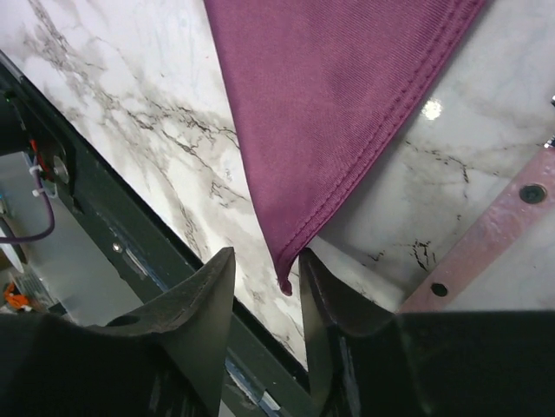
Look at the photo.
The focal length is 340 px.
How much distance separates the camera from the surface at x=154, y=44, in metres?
0.187

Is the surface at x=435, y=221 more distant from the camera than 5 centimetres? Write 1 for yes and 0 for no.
1

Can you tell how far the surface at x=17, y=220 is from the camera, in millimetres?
645

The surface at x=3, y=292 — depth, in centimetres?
180.3

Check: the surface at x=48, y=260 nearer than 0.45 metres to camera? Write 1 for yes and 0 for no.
0

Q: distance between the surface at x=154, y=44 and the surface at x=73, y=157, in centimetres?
20.6

